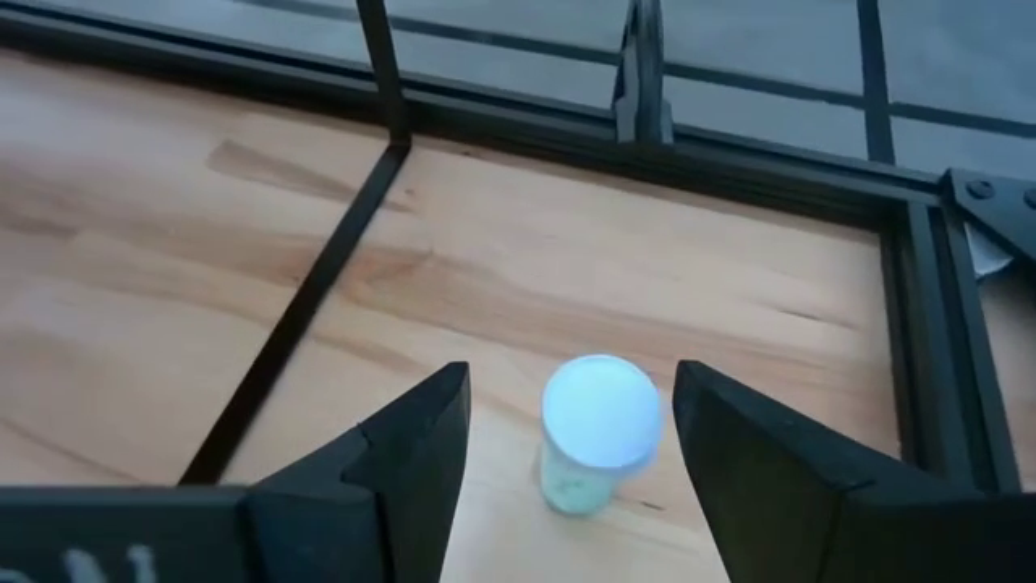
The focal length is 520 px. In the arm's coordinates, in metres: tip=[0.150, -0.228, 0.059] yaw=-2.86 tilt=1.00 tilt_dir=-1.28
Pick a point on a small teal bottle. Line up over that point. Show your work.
Small teal bottle: at (596, 431)
Going straight down, the gripper lands at: (573, 398)
Error right in the image ≈ 0.004 m
Error up in the image ≈ -0.007 m
Image right, in the arm's axes = (cos(yaw), sin(yaw)) = (cos(-2.86), sin(-2.86)) = (-0.961, -0.278)
Image up, in the arm's axes = (-sin(yaw), cos(yaw)) = (0.278, -0.961)
Move = error right * image right + error up * image up = 0.004 * (-0.961, -0.278) + (-0.007) * (0.278, -0.961) = (-0.006, 0.006) m
New position = tip + move = (0.150, -0.228) + (-0.006, 0.006) = (0.144, -0.222) m
Distance to move = sqrt((-0.006)^2 + 0.006^2) = 0.008 m
Lined up before the move (within 0.02 m)? 0.008 < 0.02, so yes
